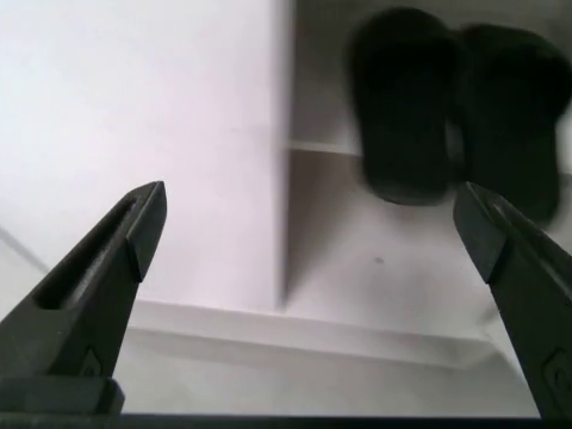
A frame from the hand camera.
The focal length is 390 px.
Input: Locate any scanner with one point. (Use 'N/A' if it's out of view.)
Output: N/A
Input: Give a pixel on any black slippers, and its distance along the optical axis in cm. (Use 'N/A' if it's out of view.)
Output: 414,119, 32.3 cm
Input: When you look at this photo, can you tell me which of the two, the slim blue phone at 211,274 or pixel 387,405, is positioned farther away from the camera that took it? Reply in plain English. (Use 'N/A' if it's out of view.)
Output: N/A
